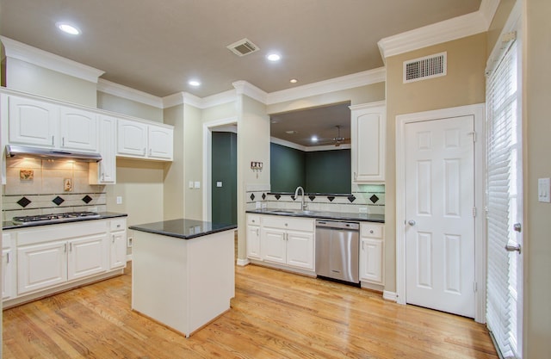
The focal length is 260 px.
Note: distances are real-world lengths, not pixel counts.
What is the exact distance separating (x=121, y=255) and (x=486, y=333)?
4269 millimetres

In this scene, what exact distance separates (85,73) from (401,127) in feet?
13.5

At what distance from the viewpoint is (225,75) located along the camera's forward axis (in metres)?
3.82

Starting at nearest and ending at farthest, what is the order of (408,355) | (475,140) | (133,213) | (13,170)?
(408,355) < (475,140) < (13,170) < (133,213)

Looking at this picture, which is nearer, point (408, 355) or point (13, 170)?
point (408, 355)

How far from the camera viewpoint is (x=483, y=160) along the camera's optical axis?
251 centimetres

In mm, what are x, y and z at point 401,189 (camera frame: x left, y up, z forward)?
(-1391, -114, 2887)

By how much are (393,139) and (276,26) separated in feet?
5.72

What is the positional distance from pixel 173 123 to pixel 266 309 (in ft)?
11.7

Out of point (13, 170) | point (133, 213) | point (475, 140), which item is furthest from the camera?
point (133, 213)

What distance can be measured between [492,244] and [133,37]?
13.3 feet

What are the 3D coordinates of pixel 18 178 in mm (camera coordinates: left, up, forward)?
(3104, 10, 3162)

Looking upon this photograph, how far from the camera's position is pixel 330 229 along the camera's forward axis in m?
3.48

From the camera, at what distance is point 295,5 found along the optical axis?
238cm

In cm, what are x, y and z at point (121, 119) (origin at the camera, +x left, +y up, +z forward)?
(229, 90, 390)

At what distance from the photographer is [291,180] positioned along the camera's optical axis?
9.51 m

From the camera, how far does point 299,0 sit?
2318 mm

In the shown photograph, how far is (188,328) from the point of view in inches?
90.0

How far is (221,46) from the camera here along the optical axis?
3062mm

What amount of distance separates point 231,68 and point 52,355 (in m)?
3.49

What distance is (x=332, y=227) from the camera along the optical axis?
3.46m

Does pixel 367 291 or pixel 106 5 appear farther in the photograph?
pixel 367 291
